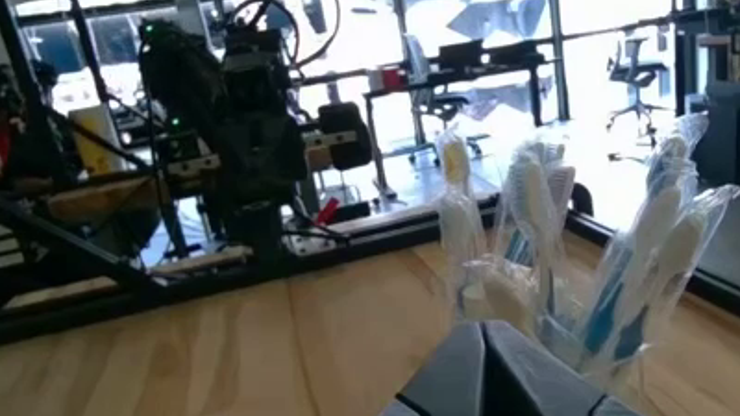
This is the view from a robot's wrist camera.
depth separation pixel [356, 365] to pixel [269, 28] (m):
0.14
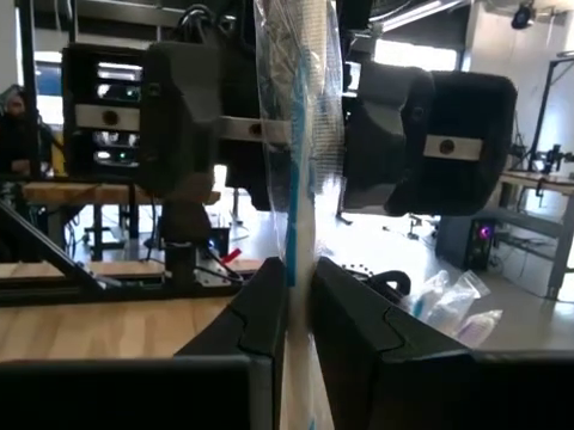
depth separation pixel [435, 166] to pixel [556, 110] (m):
3.49
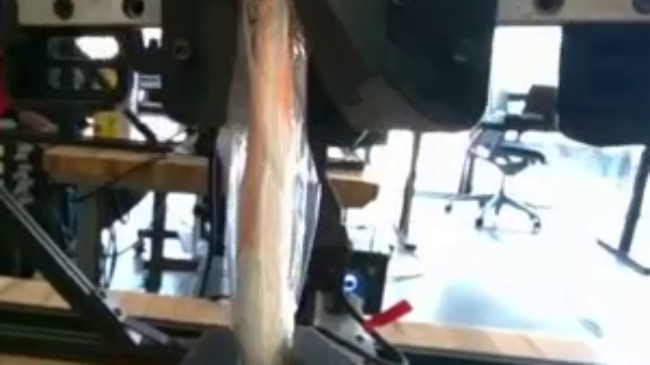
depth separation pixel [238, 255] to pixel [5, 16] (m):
0.09
